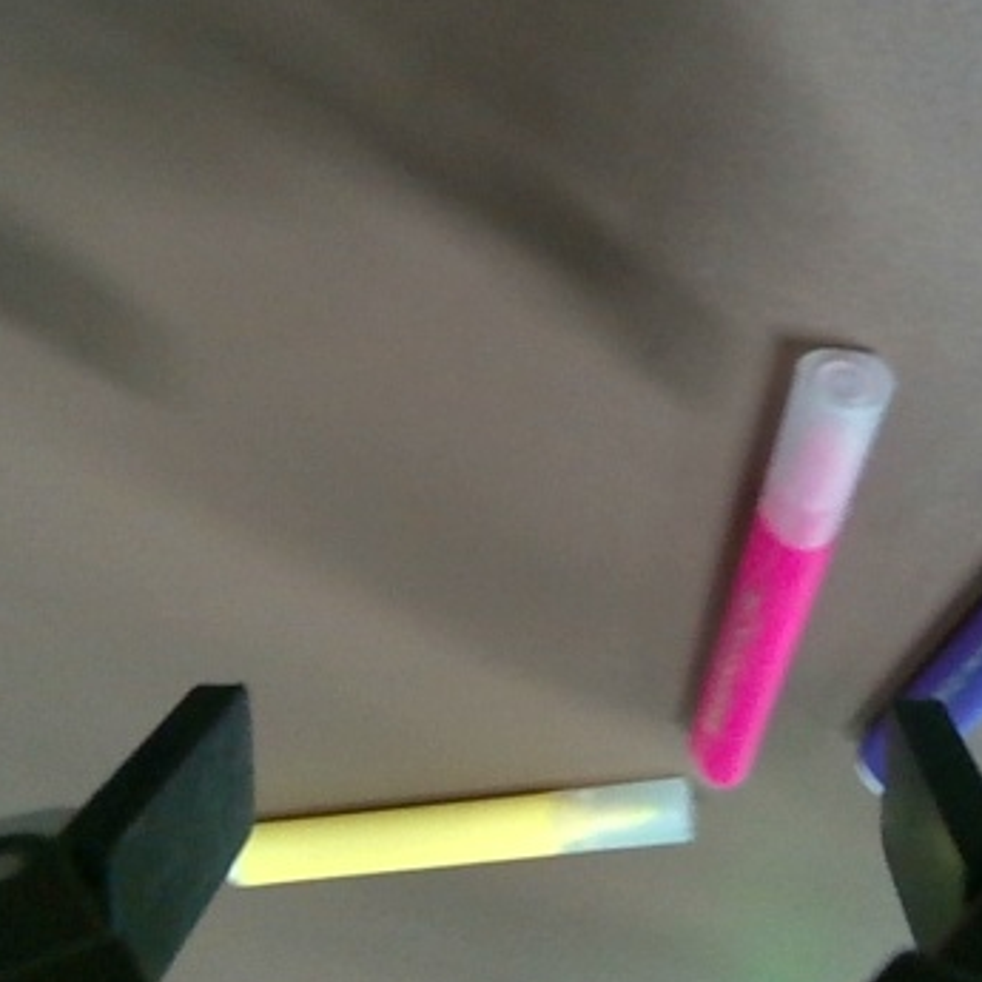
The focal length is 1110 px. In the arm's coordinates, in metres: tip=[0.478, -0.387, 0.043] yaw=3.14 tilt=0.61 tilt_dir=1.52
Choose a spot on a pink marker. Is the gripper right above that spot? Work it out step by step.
Pink marker: at (841, 391)
Spot straight below the gripper: (587, 503)
Error right in the image ≈ 0.042 m
Error up in the image ≈ 0.036 m
Image right, in the arm's axes = (cos(yaw), sin(yaw)) = (cos(3.14), sin(3.14)) = (-1.000, 0.002)
Image up, in the arm's axes = (-sin(yaw), cos(yaw)) = (-0.002, -1.000)
Move = error right · image right + error up · image up = 0.042 · (-1.000, 0.002) + 0.036 · (-0.002, -1.000) = (-0.042, -0.036) m
Target = tip + move = (0.478, -0.387) + (-0.042, -0.036) = (0.436, -0.423) m
Distance to move = √((-0.042)² + (-0.036)²) = 0.055 m
Lined up (within 0.02 m)? 0.055 ≥ 0.02, so no
